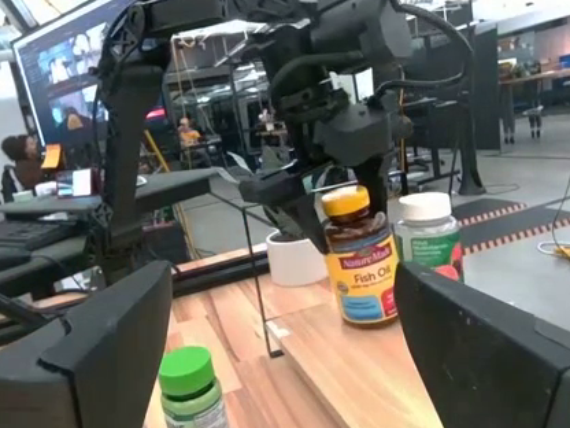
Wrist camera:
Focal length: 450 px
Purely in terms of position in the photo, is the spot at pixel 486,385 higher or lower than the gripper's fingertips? Lower.
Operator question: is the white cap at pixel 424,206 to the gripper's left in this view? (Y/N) N.
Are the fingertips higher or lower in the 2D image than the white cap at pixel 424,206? Lower.
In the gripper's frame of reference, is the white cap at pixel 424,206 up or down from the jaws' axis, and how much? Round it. Down by 11 cm.
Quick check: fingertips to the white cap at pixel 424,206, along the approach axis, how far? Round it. ~32 cm.
